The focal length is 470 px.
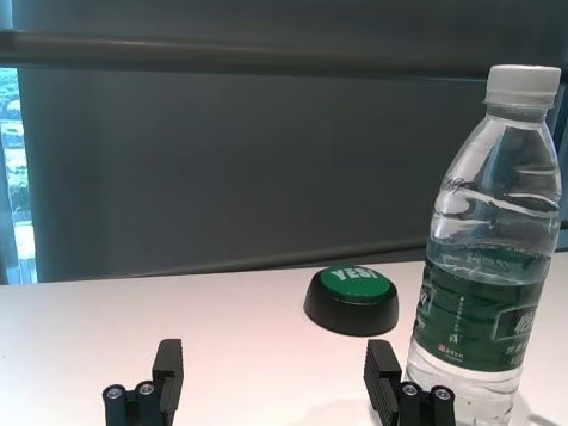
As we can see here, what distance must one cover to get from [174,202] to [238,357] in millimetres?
635

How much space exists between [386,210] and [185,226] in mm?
504

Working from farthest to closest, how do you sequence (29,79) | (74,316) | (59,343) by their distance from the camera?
1. (29,79)
2. (74,316)
3. (59,343)

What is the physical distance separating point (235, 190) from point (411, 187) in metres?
0.462

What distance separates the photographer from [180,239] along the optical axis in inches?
38.87

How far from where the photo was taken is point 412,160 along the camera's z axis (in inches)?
46.12

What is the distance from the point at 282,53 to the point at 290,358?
51.0 centimetres

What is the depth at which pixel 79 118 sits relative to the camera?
835 millimetres

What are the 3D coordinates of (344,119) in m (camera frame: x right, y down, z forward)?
(0.132, -0.207, 1.059)

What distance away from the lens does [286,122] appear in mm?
1003

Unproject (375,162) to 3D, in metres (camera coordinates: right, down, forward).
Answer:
(0.214, -0.118, 1.130)

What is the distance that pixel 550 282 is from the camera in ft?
1.791

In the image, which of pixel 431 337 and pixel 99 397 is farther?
pixel 99 397

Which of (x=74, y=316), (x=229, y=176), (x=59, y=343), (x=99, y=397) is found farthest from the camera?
(x=229, y=176)

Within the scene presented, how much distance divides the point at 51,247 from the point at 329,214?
0.614 meters

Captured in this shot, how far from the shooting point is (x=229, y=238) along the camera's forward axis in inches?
40.67

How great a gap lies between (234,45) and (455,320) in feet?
1.832

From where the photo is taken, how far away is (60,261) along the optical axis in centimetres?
90.0

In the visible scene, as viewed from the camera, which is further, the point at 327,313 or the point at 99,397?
the point at 327,313

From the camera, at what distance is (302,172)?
105.6cm

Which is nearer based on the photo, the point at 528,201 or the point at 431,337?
the point at 528,201

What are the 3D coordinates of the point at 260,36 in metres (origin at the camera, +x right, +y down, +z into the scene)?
(-0.047, -0.349, 0.930)

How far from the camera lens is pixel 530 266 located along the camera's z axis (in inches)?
9.33
